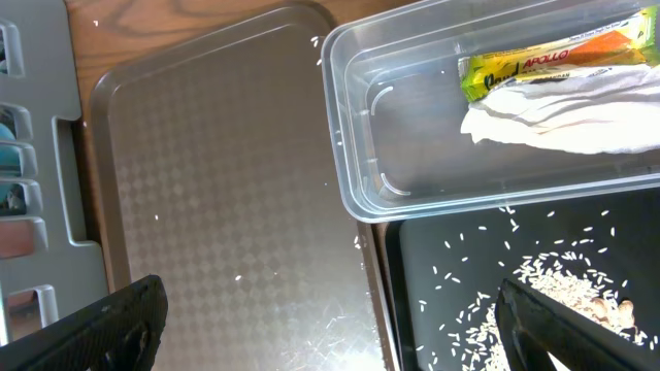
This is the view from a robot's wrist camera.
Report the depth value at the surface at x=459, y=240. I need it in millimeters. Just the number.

293

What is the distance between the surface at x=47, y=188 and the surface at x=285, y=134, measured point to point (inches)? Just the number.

10.5

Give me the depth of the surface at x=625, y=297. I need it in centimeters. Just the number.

25.9

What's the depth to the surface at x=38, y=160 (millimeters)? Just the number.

355

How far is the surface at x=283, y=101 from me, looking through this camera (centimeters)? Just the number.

33.8

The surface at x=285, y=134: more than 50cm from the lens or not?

No

